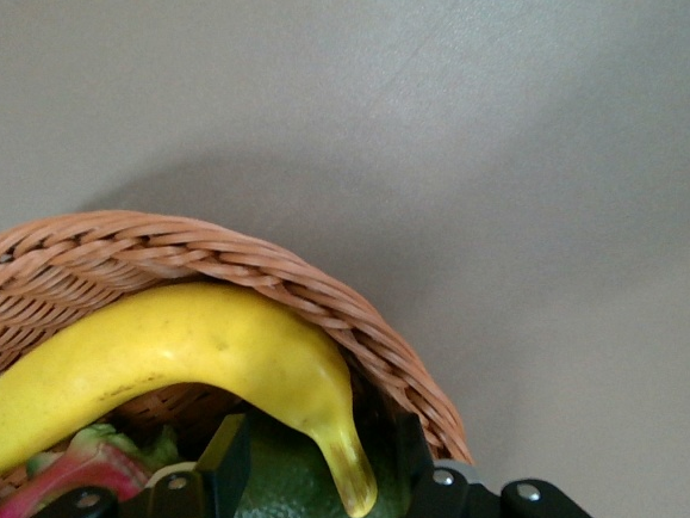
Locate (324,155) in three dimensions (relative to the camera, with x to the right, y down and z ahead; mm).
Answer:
(-9, -46, 207)

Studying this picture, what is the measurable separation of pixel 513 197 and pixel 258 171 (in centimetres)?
11.6

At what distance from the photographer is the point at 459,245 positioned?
21.2 cm

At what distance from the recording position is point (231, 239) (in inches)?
5.82

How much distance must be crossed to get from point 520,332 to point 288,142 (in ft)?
0.459

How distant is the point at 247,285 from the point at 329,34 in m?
0.118

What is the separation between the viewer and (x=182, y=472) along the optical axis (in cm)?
11.7

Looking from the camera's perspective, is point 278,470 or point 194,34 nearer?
point 278,470

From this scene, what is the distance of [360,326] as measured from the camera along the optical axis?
148 millimetres

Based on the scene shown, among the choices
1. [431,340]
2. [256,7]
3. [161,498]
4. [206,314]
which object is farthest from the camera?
[431,340]

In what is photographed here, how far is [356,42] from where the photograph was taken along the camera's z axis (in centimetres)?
19.8

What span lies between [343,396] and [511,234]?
0.112 meters

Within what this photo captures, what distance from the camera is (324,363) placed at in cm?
15.3

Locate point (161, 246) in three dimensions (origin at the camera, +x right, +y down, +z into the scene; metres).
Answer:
(-0.060, -0.004, 0.151)

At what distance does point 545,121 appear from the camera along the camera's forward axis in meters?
0.200

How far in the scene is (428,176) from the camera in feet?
0.679

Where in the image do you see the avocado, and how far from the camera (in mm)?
(283, 511), 156 mm

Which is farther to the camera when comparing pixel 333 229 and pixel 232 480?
pixel 333 229
